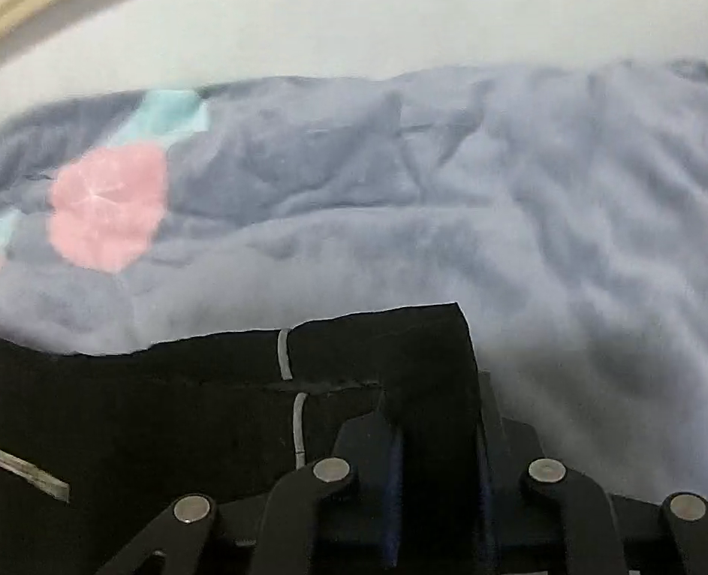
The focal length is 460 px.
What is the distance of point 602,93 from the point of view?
0.338 metres

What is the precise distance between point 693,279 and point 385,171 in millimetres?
256

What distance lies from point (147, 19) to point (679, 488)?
2.187 ft

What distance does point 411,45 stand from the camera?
44.1 cm

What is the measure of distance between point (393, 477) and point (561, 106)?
1.213ft

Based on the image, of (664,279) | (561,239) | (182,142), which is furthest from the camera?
(182,142)

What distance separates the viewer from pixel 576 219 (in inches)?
11.99

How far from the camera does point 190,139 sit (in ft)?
1.472

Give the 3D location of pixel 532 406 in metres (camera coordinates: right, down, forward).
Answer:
(0.101, 0.070, 0.247)

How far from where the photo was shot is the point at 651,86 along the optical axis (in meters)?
0.322

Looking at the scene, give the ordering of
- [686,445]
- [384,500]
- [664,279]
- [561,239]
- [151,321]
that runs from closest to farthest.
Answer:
[384,500]
[686,445]
[664,279]
[561,239]
[151,321]

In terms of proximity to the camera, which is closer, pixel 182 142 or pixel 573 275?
pixel 573 275

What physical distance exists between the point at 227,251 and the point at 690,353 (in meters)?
0.360

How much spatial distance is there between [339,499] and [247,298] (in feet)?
0.957

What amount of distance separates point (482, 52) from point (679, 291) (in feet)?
1.060

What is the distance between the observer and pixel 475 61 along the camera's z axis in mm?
438

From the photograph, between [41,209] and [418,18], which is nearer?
[418,18]

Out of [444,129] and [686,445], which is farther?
[444,129]

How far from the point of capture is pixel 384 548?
66mm

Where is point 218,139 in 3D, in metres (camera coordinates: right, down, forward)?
(-0.140, -0.143, 0.434)

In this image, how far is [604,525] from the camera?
5.9 centimetres

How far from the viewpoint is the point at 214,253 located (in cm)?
39.5

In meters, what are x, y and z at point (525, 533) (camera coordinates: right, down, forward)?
(0.026, 0.041, 0.065)
